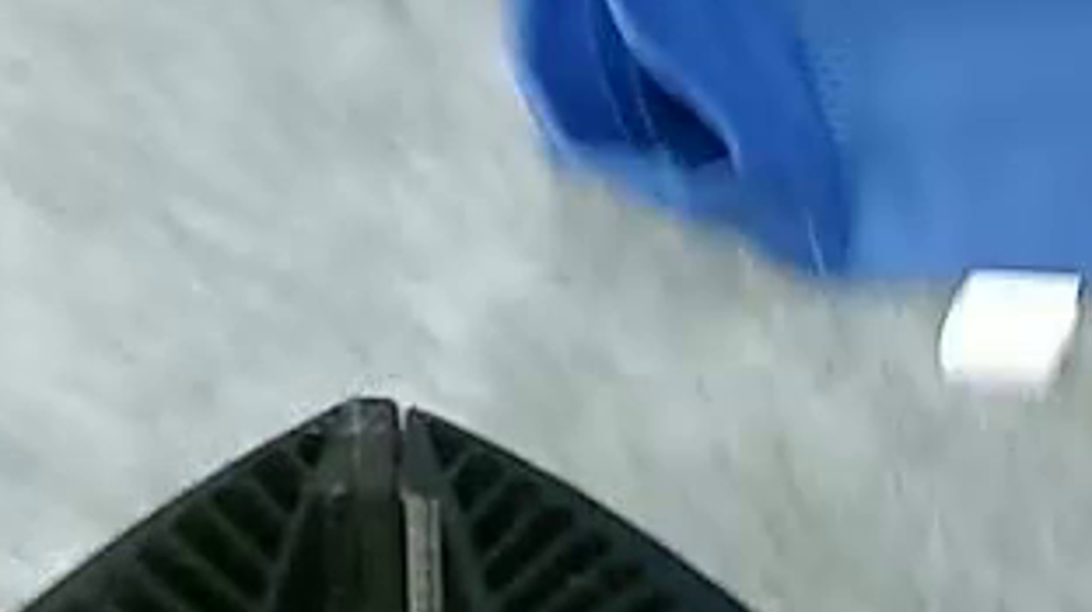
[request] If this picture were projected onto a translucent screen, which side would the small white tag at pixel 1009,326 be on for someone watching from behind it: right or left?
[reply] left
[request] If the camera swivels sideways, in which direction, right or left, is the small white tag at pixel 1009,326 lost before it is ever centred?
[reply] left
